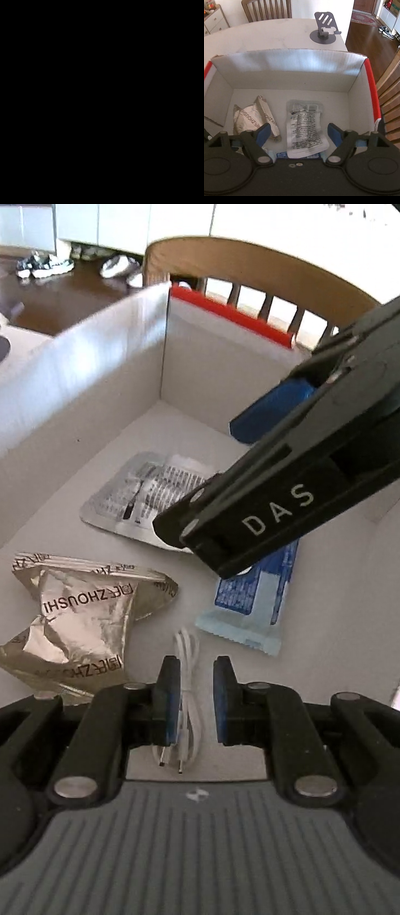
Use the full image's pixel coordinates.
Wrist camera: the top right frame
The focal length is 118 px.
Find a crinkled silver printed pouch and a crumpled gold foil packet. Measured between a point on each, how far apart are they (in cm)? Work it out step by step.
Crinkled silver printed pouch: pixel (304, 125), depth ≈ 18.0 cm
Crumpled gold foil packet: pixel (251, 116), depth ≈ 17.6 cm
Difference in the image plane ≈ 8.5 cm
Depth difference = 18.0 − 17.6 = 0.4 cm
Straight-line distance = √(difference in the image plane² + depth difference²) = √(8.5² + 0.4²) = 8.5 cm
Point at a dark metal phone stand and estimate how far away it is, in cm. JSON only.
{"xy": [324, 31], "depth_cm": 24.4}
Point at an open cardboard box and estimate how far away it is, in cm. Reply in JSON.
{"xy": [286, 65], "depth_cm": 17.5}
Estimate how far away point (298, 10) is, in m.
0.782
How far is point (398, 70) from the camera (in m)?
0.991
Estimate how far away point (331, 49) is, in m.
0.277
